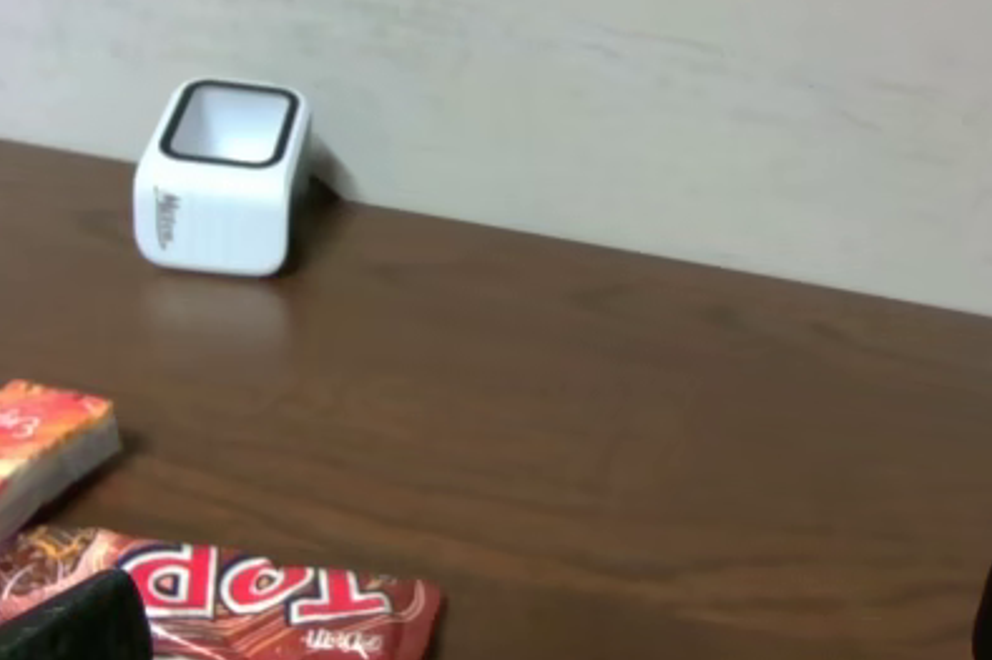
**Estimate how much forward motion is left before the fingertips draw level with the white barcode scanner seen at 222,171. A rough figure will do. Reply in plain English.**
The forward offset of the white barcode scanner seen at 222,171 from the gripper's fingertips along the gripper's axis is 38 cm.

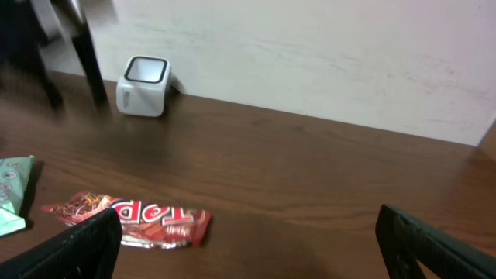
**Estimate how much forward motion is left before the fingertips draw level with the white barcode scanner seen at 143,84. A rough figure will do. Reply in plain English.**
The forward offset of the white barcode scanner seen at 143,84 from the gripper's fingertips along the gripper's axis is 38 cm.

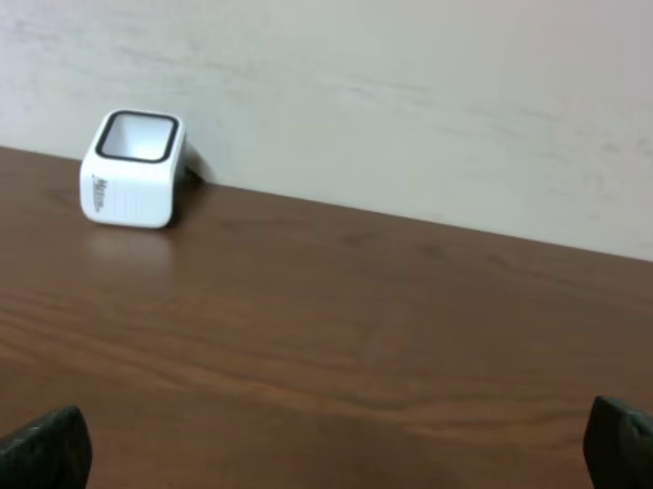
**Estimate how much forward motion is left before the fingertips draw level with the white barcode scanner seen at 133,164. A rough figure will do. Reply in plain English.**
The forward offset of the white barcode scanner seen at 133,164 from the gripper's fingertips along the gripper's axis is 38 cm.

